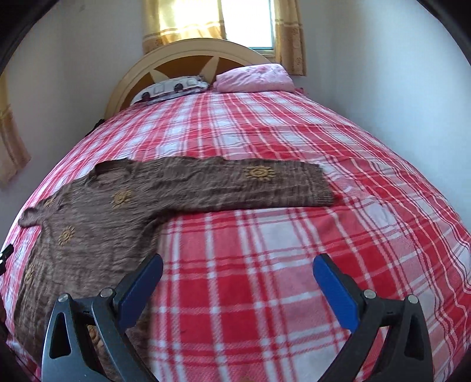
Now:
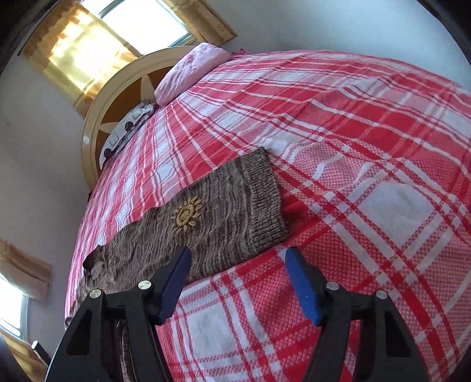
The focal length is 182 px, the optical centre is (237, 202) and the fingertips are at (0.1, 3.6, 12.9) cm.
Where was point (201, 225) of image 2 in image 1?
[274, 182]
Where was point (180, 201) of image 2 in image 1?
[252, 164]
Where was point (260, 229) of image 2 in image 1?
[320, 195]
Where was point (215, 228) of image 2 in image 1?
[289, 186]
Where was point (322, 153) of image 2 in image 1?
[351, 183]
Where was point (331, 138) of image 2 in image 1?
[356, 180]
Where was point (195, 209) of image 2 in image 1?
[269, 173]
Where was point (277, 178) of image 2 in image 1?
[325, 182]
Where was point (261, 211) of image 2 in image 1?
[319, 190]
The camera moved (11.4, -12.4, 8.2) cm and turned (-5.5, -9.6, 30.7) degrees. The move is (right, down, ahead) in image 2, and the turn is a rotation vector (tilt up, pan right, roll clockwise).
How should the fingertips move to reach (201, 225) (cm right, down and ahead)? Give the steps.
Same point in image 1: (274, 182)
Lens distortion: small
Without the rotation = (274, 182) rotated by (5.5, 9.6, -30.7) degrees = (285, 138)
Disparity in y = 138 - 225 = -87 px
Pixels from centre = 138 - 202 = -64 px
Depth = (focal length · move down - pixels from centre · move ahead) / disparity = (182 · (-12.4) - (-64) · 8.2) / (-87) = (-2256.8 - (-524.8)) / (-87) = -1732 / (-87) = 19.9 cm
Right of the camera ≈ -4.0 cm
Down from the camera ≈ 2.7 cm
From the fingertips = (right, down, depth) - fingertips = (-4.0, 2.7, 19.9) - (0.1, 3.6, 12.9) = (-4.1, -0.9, 7.0) cm
If I closed now, would that point be between the fingertips? no
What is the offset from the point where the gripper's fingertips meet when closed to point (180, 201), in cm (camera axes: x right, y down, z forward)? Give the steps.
Same point in image 1: (252, 164)
Lens distortion: small
Without the rotation = (252, 164) rotated by (5.5, 9.6, -30.7) degrees = (255, 135)
Disparity in x = 255 - 180 = 75 px
Pixels from centre = 255 - 237 = 18 px
Depth = (focal length · move right - pixels from centre · move ahead) / disparity = (182 · 11.4 - 18 · 8.2) / 75 = (2074.8 - 147.6) / 75 = 1927.2 / 75 = 25.7 cm
Right of the camera ≈ -8.2 cm
Down from the camera ≈ -0.1 cm
From the fingertips = (right, down, depth) - fingertips = (-8.2, -0.1, 25.7) - (0.1, 3.6, 12.9) = (-8.3, -3.7, 12.8) cm
If I closed now, would that point be between the fingertips? no
